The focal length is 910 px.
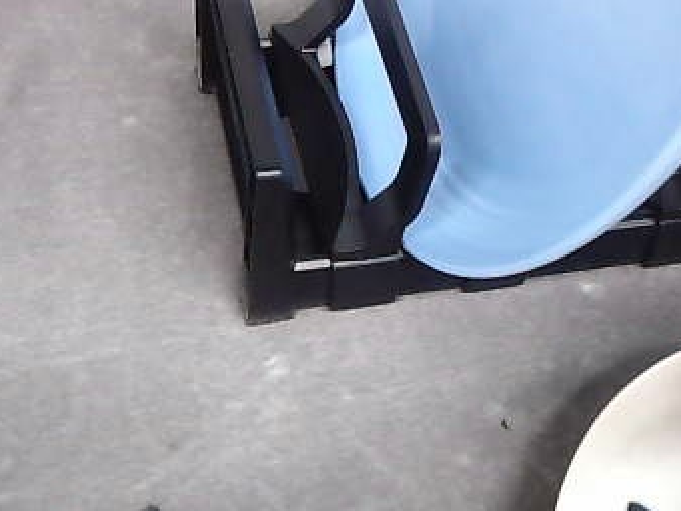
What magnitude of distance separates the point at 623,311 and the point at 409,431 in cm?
10.0

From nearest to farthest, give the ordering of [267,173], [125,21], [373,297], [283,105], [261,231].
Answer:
[267,173]
[261,231]
[373,297]
[283,105]
[125,21]

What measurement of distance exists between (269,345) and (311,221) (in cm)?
4.6

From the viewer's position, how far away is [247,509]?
11.10 inches

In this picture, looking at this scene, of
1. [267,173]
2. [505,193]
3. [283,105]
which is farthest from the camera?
[283,105]

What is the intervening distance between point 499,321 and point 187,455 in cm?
12.2

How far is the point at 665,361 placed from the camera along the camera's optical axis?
303mm

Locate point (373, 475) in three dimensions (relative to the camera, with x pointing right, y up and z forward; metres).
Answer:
(0.011, -0.072, 0.293)

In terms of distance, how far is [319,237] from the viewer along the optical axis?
1.045ft

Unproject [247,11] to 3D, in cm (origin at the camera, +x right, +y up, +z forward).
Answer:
(-2.9, 7.7, 29.5)

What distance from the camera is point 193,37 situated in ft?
1.294

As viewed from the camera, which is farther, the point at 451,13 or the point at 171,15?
the point at 171,15

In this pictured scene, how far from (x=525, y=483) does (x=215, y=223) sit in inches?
5.77

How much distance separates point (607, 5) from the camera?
0.861ft

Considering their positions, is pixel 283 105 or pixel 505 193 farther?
pixel 283 105

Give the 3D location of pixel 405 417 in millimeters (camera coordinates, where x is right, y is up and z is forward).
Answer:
(22, -55, 306)

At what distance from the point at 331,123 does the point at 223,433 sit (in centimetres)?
12.1

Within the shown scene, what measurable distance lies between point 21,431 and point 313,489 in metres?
0.093

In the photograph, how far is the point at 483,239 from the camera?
29.4 centimetres

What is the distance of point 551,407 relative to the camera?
314mm

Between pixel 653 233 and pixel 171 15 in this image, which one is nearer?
pixel 653 233

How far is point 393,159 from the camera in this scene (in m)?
0.334

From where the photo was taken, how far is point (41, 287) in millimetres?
319
